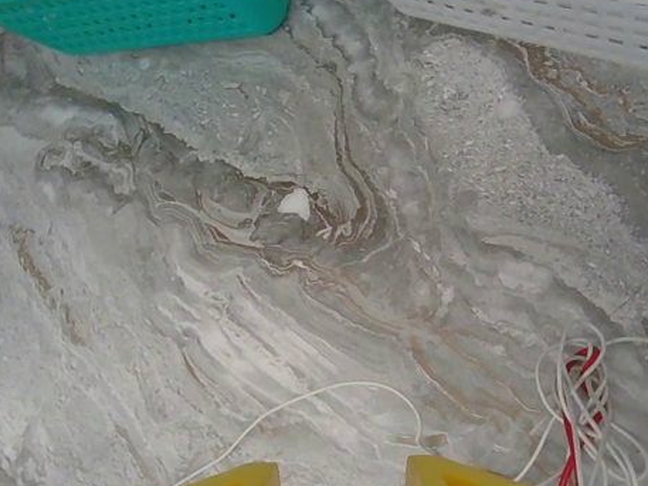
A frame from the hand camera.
> what depth is the spot at <87, 441> at
In millimetres, please.
324
> what depth is the spot at <125, 425> at
In millimetres, please.
318
> what depth is the spot at <572, 27> at
In millimetres, please.
252
> what depth is the spot at <331, 2> at
In millimetres, please.
364
> what depth is the spot at <92, 269> at
In millimetres, please.
366
> what depth is the spot at <85, 472> at
In millimetres, please.
318
> i need the depth for the spot at <258, 398>
In millimetres, please.
293
